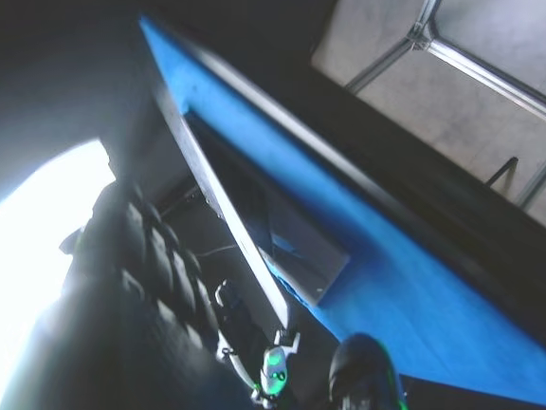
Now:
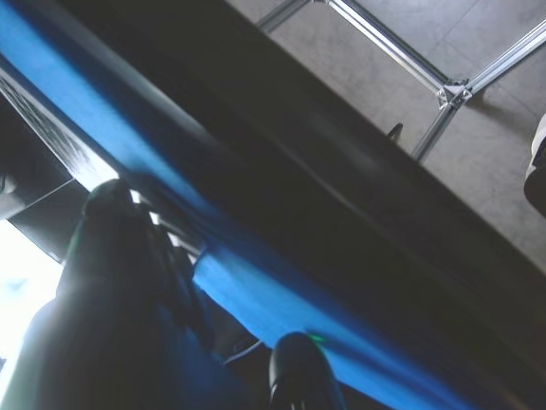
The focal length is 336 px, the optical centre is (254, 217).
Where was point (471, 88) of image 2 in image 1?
out of view
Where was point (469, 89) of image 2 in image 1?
out of view
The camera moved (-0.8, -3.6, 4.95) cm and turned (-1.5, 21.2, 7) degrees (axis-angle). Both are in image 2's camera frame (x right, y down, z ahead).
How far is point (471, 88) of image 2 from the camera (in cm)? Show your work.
Same point in image 1: out of view, so can't triangulate
Estimated depth ≈ 35.8 cm
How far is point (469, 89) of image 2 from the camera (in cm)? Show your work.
Same point in image 1: out of view, so can't triangulate
Estimated depth ≈ 35.9 cm
